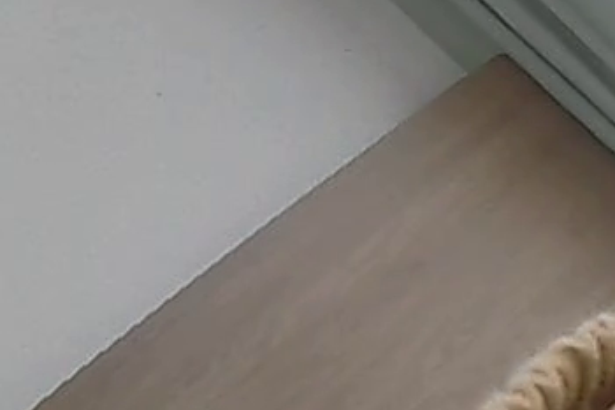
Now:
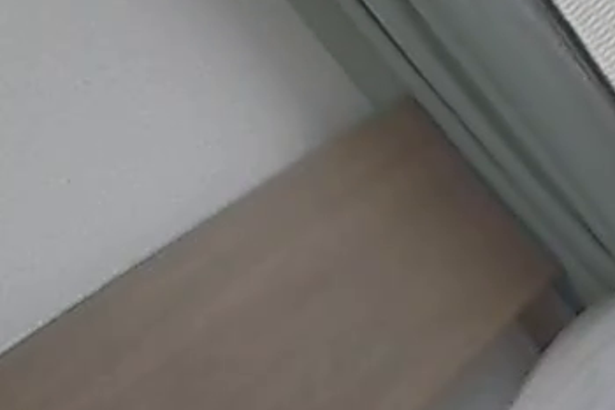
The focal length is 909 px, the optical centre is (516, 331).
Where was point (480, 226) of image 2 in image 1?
[597, 197]
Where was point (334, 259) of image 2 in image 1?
[438, 246]
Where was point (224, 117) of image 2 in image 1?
[304, 101]
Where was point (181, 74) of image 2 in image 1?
[259, 66]
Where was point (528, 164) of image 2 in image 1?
out of view
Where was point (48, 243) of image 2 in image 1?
[126, 255]
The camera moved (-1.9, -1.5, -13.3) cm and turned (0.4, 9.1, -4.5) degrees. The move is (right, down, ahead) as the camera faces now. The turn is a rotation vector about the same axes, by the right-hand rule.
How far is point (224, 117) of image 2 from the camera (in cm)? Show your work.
Match in image 1: (304, 101)
Lens distortion: too large to triangulate
Depth by eye ≈ 134.3 cm
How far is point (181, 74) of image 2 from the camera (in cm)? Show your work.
Match in image 1: (259, 66)
Lens distortion: too large to triangulate
Depth by eye ≈ 131.8 cm
